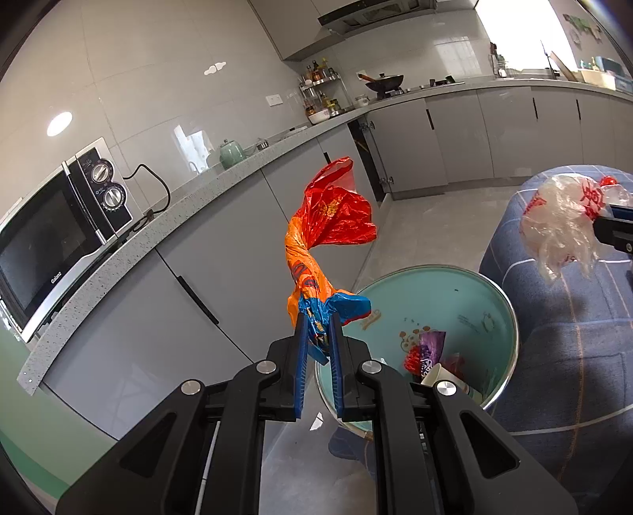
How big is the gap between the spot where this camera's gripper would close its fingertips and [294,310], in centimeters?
1.9

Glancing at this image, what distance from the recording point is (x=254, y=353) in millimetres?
630

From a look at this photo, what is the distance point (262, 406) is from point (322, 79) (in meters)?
2.337

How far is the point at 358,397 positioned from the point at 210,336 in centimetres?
54.2

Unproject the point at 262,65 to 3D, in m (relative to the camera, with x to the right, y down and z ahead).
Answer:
(-0.429, -1.508, 1.416)

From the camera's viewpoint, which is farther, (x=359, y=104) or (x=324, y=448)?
(x=359, y=104)

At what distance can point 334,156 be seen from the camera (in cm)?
105.2

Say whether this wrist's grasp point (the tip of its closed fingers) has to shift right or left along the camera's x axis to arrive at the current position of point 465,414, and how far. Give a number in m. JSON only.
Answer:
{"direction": "right", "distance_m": 0.043}

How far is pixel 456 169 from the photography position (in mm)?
1474

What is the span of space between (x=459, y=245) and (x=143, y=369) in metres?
1.407

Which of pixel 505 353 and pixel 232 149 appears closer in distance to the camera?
pixel 505 353

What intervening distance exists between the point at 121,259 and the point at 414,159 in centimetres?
177.5

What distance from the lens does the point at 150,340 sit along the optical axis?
0.393 metres

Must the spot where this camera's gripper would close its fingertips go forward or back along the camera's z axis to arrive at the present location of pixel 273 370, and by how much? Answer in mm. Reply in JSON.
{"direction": "back", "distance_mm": 55}

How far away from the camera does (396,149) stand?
1.579 m

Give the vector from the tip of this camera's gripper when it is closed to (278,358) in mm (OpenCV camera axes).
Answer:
(-14, 3, -44)

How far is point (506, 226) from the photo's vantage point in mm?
263

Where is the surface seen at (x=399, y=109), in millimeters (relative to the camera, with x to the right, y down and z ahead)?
(560, -1027, 1368)

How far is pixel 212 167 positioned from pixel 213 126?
0.856ft

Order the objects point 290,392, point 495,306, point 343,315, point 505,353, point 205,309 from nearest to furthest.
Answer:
1. point 290,392
2. point 343,315
3. point 505,353
4. point 495,306
5. point 205,309

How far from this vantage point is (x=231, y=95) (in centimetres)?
122.3

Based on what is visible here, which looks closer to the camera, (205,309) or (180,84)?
(205,309)

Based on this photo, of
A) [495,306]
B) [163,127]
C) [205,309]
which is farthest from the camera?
[163,127]

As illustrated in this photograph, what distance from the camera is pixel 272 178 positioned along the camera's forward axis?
2.352 ft

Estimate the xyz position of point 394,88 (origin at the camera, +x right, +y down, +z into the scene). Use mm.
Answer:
(587, -1300, 1453)

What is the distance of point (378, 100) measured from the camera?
1491 millimetres

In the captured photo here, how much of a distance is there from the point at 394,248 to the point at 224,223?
104.3 cm
